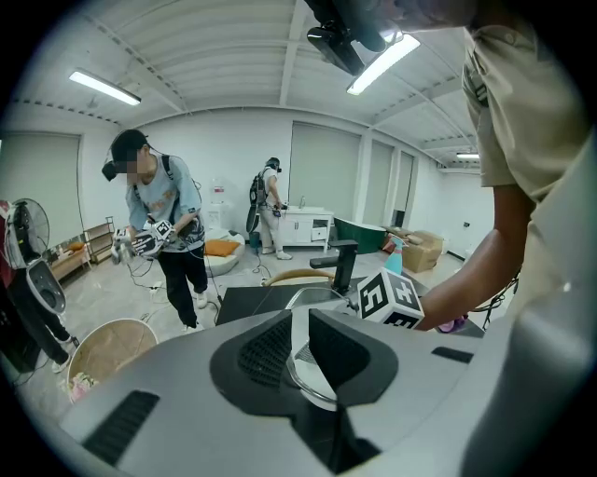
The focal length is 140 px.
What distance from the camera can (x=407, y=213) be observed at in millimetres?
3389

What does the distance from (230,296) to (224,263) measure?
1.518m

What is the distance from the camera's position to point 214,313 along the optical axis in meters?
1.185

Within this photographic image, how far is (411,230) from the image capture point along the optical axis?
3437 mm

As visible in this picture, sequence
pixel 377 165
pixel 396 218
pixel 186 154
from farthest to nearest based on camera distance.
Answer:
pixel 396 218
pixel 377 165
pixel 186 154

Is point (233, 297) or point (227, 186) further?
point (227, 186)

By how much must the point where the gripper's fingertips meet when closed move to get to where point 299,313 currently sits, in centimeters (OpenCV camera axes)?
(-0.1, 17.1, 28.8)

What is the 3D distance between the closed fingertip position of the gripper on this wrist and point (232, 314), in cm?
34.5

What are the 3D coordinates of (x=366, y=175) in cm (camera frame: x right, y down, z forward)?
(155.7, -146.6, 284.6)

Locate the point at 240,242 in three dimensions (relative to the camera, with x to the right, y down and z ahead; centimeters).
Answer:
(-90.6, 4.5, 212.7)

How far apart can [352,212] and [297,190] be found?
143.4cm

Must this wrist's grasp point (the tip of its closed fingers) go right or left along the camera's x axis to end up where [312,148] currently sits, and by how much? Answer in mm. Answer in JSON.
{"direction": "right", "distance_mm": 312}

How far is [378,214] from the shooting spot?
10.845 ft

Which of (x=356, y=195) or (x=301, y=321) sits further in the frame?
(x=356, y=195)

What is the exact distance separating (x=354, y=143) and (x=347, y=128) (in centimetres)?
37.0

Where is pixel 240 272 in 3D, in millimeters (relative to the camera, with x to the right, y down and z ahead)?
(-821, 469, 1902)

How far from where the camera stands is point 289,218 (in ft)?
7.907

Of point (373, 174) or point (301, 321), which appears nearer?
point (301, 321)

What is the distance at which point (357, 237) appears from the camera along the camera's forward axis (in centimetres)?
260.7

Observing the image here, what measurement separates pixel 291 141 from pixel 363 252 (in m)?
2.716

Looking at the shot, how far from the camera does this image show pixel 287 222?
242.7 centimetres

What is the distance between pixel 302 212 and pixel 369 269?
152.2 centimetres

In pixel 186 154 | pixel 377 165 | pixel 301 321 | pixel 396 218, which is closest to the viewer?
pixel 301 321

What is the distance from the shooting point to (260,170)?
98.71 inches

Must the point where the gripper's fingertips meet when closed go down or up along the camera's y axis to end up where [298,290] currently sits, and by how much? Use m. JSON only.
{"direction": "down", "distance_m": 0.126}

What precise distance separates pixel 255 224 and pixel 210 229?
939mm

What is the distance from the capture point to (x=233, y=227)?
2.739 m
